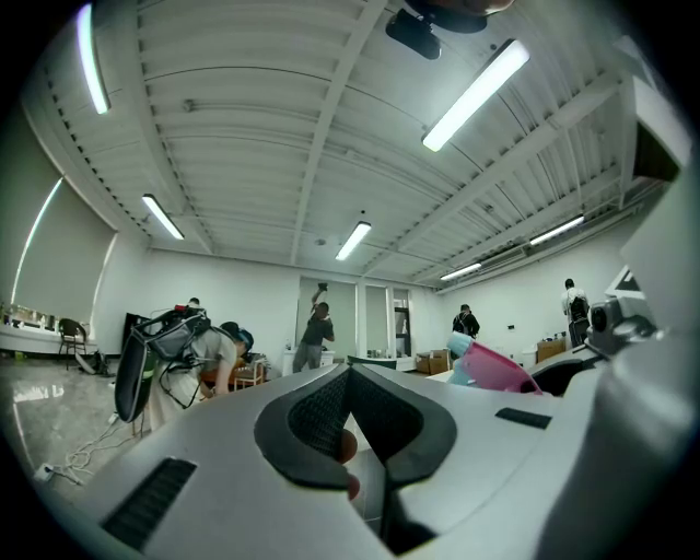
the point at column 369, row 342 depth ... 4.33 m
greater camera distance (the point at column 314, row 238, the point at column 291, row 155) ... The point at column 314, row 238
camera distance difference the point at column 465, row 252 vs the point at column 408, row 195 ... 1.29 m
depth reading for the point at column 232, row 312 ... 3.15 m
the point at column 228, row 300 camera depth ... 3.16 m
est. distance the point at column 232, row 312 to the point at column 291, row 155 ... 3.28 m
